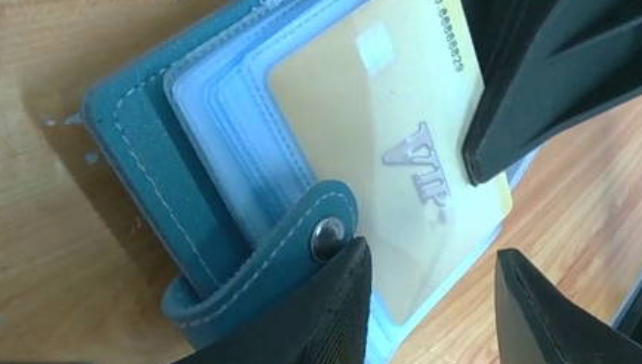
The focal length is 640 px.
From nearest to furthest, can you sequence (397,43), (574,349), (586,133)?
(574,349), (397,43), (586,133)

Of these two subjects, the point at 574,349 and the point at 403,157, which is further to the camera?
the point at 403,157

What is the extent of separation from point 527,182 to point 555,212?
0.126ft

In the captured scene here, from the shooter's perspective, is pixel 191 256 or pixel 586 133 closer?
pixel 191 256

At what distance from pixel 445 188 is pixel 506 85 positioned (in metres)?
0.03

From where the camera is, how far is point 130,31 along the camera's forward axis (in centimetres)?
13.0

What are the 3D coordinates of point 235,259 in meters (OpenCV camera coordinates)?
(-0.017, 0.016, 0.139)

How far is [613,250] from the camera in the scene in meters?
0.37

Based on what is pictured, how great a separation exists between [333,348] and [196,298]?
0.176 ft

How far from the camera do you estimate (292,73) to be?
14.0 cm

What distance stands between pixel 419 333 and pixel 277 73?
0.12 meters

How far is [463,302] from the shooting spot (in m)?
0.24

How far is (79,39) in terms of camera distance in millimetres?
123

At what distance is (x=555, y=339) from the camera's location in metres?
0.09

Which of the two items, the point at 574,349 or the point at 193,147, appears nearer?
the point at 574,349

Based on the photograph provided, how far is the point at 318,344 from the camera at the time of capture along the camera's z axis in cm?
9.2

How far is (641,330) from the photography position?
1.330 feet

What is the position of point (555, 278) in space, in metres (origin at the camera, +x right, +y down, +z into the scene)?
(0.117, 0.048, 0.304)

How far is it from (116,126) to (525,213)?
0.642ft

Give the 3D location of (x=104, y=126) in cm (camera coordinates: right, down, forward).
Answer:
(-3.7, -1.0, 12.1)

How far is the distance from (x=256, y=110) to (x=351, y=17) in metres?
0.03

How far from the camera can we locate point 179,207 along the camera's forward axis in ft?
0.43

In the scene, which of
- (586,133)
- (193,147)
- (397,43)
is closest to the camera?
(193,147)
